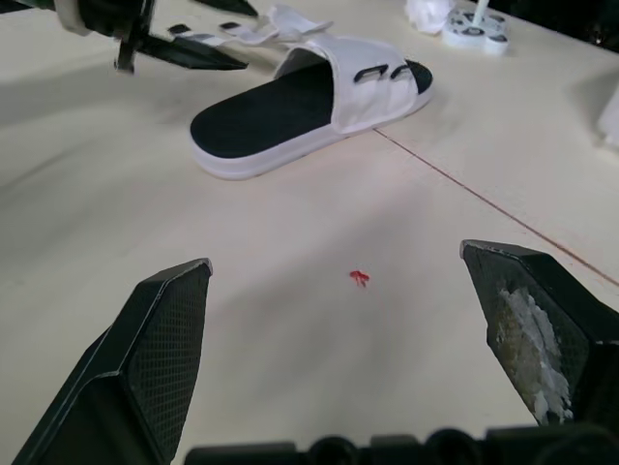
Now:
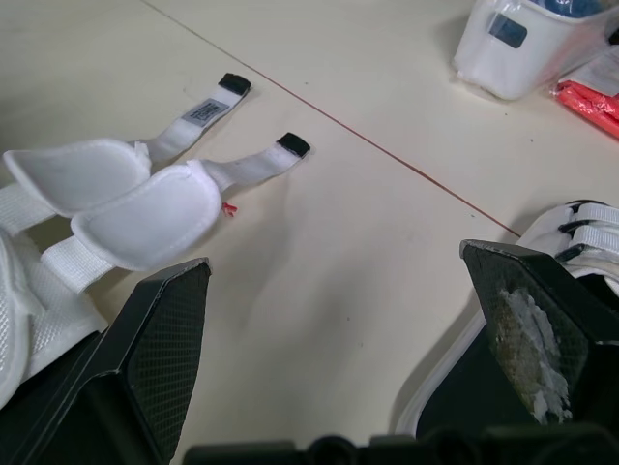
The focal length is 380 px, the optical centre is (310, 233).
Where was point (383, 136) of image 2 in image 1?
[519, 206]
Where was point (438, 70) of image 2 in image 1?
[579, 134]
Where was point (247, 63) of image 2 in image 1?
[377, 127]
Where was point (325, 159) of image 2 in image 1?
[457, 228]
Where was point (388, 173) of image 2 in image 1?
hidden
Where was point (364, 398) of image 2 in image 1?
out of view
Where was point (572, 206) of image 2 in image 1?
out of view
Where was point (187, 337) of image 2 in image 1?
on the gripper
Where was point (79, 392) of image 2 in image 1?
on the gripper
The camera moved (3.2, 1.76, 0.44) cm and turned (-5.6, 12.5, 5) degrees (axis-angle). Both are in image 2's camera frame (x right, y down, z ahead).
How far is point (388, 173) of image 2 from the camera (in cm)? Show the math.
In image 1: hidden, so can't triangulate
Depth ~ 28.5 cm
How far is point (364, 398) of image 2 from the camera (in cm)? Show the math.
In image 1: out of view, so can't triangulate
Depth ~ 18.8 cm
